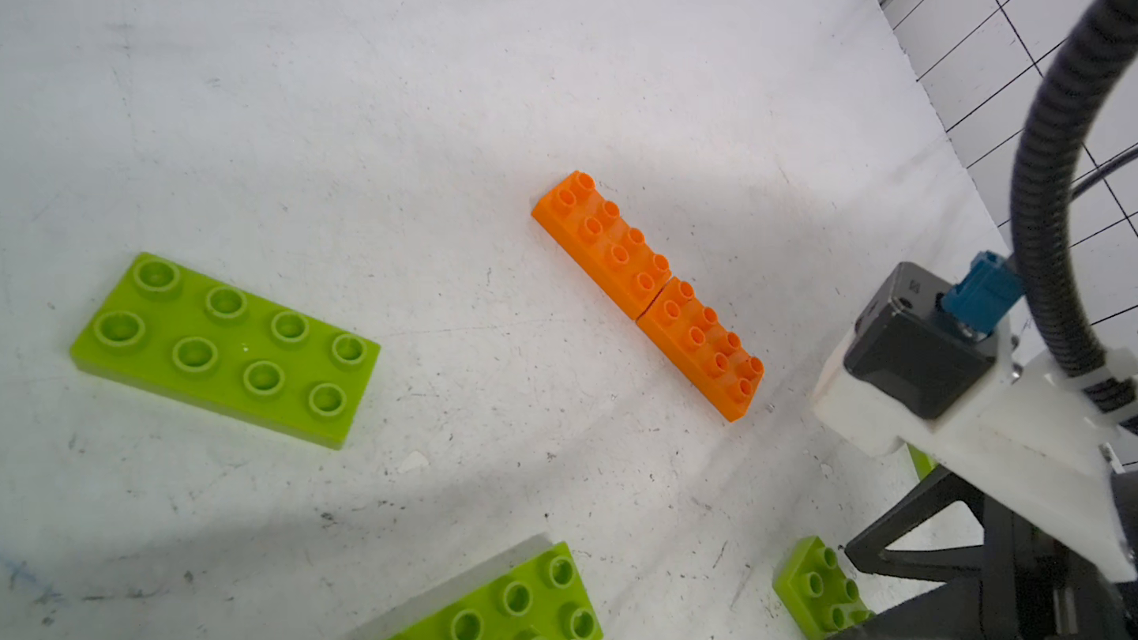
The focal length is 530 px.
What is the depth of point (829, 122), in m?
0.449
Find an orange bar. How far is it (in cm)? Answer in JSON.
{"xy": [577, 216], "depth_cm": 23.3}
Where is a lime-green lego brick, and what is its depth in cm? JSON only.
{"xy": [182, 337], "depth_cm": 13.7}
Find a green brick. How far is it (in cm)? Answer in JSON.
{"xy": [819, 594], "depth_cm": 22.2}
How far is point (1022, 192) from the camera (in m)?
0.106
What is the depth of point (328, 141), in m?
0.192
